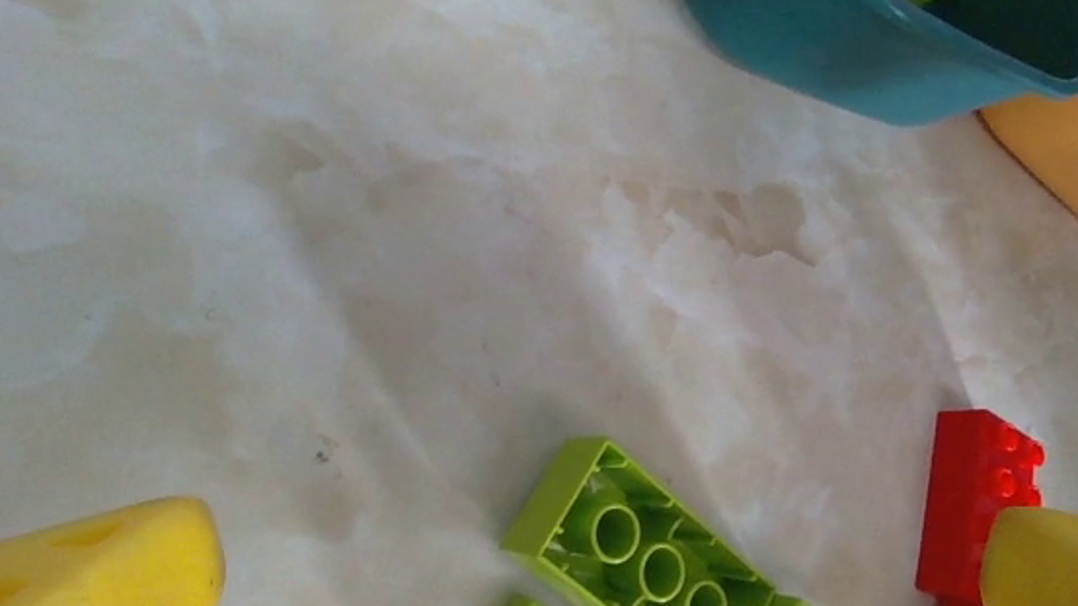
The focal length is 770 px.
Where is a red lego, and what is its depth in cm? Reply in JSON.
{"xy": [987, 460], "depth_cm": 25.8}
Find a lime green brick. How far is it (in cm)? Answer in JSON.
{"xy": [601, 530], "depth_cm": 18.0}
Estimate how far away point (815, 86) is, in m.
0.255
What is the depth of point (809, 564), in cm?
23.2
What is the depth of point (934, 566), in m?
0.253
